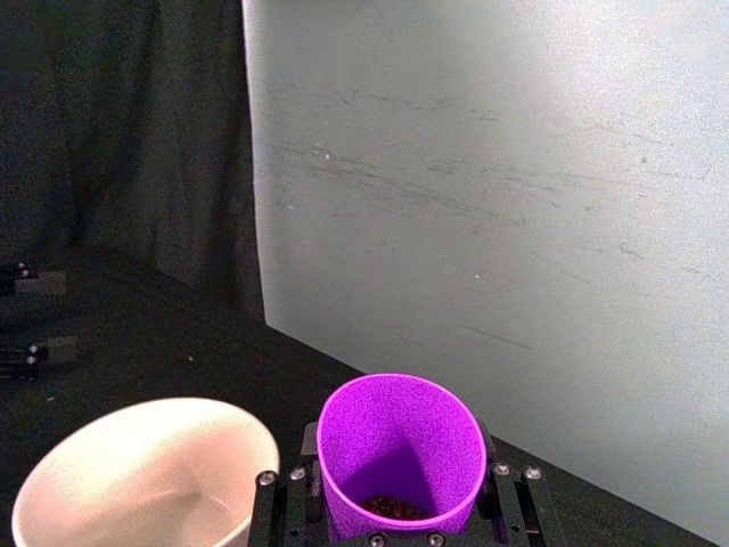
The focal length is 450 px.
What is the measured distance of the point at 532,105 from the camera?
0.61 meters

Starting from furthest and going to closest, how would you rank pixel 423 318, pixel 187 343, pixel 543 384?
pixel 423 318, pixel 543 384, pixel 187 343

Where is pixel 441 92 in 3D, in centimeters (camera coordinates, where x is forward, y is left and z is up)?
(68.3, -11.9, 27.7)

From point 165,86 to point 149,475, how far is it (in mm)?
730

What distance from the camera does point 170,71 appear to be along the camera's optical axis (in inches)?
31.76

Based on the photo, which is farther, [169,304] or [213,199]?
[213,199]

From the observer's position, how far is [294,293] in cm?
98.2

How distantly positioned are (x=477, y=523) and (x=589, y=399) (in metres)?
0.43

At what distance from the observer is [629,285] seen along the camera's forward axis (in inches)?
23.47

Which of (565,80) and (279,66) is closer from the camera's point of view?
(565,80)

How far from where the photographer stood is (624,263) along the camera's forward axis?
593 millimetres

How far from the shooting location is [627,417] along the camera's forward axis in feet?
2.11

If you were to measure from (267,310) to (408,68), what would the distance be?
24.21 inches

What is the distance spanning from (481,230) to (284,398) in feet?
1.34

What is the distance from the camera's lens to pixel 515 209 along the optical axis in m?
0.66

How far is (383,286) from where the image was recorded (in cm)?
83.5

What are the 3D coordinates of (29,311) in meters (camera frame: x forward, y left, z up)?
(0.578, 0.436, -0.049)

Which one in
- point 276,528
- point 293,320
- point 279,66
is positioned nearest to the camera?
point 276,528

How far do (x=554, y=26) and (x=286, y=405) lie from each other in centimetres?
57.0

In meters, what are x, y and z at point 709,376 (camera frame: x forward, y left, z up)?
(0.570, -0.443, -0.132)

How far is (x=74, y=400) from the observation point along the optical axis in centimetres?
42.8

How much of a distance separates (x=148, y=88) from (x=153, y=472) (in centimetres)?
72.5

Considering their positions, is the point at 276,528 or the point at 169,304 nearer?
the point at 276,528
